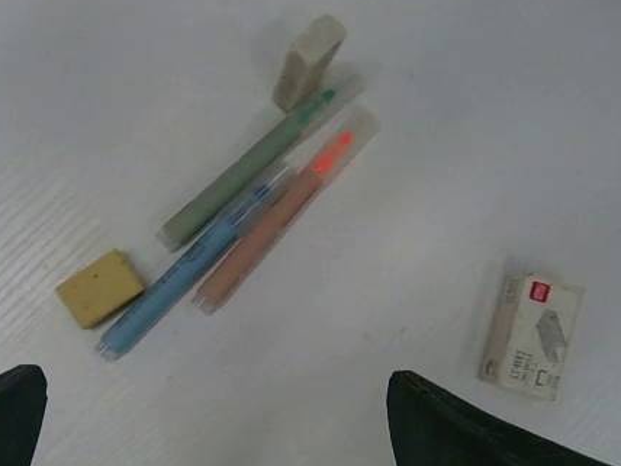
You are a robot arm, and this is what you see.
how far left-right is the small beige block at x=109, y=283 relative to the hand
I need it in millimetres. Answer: left: 49
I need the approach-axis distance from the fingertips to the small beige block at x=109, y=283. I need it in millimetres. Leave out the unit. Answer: 84
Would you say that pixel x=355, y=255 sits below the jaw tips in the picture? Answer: no
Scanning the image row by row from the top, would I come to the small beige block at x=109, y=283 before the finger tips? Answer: yes
